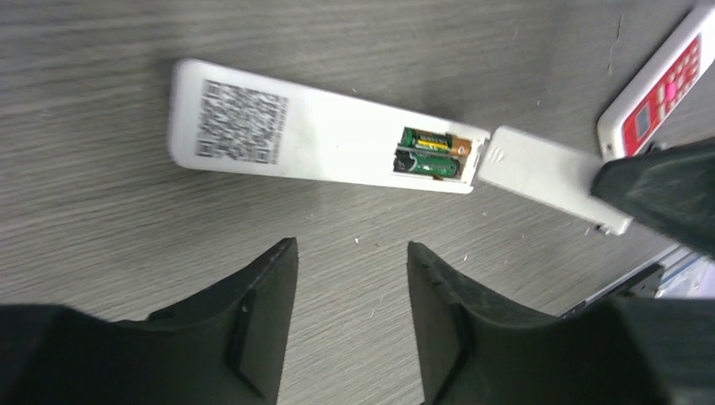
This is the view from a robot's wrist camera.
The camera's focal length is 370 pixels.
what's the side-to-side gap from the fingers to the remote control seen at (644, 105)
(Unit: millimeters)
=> The arm's lateral step to align the jaws with the remote control seen at (644, 105) is 220 mm right.
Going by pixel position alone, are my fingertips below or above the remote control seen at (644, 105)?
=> In the photo, the fingertips are below the remote control seen at (644, 105).
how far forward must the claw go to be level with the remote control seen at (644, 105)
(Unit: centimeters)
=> Along where the gripper points, the separation between its tips and the remote control seen at (644, 105) is 14.8 cm.
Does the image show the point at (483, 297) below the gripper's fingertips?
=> Yes.
